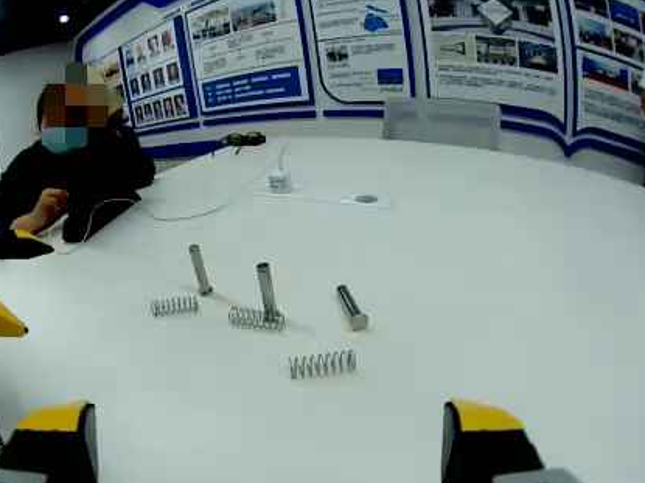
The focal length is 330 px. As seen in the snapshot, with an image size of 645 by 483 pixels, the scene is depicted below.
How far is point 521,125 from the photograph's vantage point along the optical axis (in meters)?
1.747

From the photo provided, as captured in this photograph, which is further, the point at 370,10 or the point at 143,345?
the point at 370,10

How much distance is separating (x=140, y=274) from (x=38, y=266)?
27.1 centimetres

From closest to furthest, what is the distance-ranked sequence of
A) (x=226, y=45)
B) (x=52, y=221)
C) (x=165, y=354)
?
(x=165, y=354), (x=52, y=221), (x=226, y=45)

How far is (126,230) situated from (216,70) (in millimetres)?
2542

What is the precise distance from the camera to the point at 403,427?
191 mm

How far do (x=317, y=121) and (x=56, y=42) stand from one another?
418.9 centimetres

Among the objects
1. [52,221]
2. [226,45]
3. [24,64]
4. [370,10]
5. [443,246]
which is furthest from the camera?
[24,64]

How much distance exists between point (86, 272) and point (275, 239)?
29.7cm

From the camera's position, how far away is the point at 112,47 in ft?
9.247

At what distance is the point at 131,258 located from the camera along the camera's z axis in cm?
43.1

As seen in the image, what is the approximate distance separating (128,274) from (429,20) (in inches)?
85.99

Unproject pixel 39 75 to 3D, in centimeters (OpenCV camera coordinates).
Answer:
(-378.3, -243.7, 281.2)

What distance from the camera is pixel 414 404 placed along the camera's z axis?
20.8 cm

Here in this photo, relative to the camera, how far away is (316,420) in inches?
7.92

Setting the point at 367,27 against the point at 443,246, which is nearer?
the point at 443,246

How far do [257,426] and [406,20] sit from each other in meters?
2.287

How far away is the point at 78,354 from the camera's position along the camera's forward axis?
9.69 inches

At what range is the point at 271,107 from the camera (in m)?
2.501

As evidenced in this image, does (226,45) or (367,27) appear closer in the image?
(367,27)

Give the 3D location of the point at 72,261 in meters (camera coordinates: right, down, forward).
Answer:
(-0.419, 0.031, 0.435)

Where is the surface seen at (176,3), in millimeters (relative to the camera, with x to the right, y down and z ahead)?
(-1271, -2308, 2277)

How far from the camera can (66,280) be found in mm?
379
